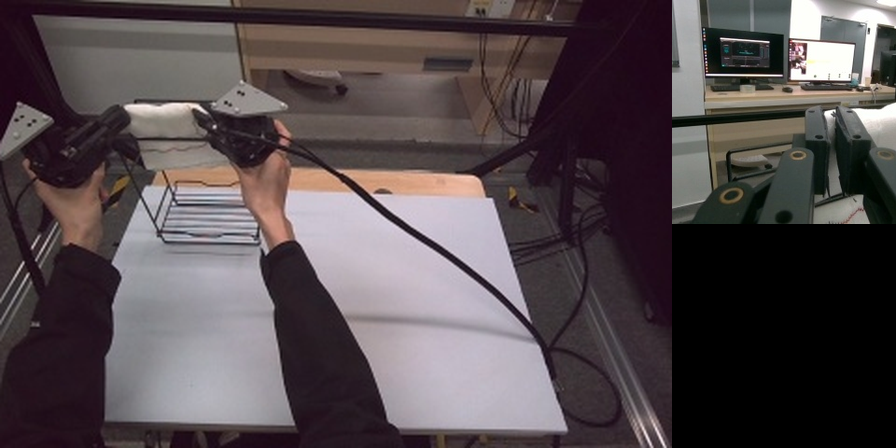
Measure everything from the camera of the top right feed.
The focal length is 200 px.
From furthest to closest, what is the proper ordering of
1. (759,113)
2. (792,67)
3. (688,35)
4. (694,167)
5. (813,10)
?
(813,10)
(792,67)
(694,167)
(688,35)
(759,113)

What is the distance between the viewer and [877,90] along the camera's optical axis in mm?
1717

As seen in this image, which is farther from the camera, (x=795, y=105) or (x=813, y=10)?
(x=813, y=10)

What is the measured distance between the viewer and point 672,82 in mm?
1134

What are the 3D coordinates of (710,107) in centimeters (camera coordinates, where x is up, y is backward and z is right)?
(2.4, -122.1, -41.6)

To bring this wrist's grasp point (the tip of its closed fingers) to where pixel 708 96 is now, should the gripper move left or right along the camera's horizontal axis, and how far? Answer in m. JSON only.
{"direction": "left", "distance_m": 0.468}

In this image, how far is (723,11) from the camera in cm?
168.3

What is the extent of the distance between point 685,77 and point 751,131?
50.4cm

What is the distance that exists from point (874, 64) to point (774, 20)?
431.0cm

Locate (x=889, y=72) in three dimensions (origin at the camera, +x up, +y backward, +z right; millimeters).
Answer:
(453, -2182, 1207)

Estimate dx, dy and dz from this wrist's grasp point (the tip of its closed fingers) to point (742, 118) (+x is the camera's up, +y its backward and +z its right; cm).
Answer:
(-2.1, -87.7, -21.5)

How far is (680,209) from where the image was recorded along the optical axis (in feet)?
4.307

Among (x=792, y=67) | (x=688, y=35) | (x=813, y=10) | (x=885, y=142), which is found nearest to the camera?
(x=885, y=142)

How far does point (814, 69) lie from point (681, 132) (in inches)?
43.96

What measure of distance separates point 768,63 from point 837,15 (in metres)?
3.707

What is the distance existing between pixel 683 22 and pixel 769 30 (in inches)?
34.23

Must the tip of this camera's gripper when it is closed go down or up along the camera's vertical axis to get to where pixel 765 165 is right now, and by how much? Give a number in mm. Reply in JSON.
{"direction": "down", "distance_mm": 471}

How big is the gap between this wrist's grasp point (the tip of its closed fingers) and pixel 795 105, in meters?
1.292

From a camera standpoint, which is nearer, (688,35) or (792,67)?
(688,35)

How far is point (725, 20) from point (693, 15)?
657mm

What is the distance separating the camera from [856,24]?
15.812ft

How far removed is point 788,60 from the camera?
1696 mm

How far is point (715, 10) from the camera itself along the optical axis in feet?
5.465

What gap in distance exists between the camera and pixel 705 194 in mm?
1351

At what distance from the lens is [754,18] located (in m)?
1.757

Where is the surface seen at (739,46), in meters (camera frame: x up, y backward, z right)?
(0.505, -1.600, -0.334)

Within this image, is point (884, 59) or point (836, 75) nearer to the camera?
point (836, 75)
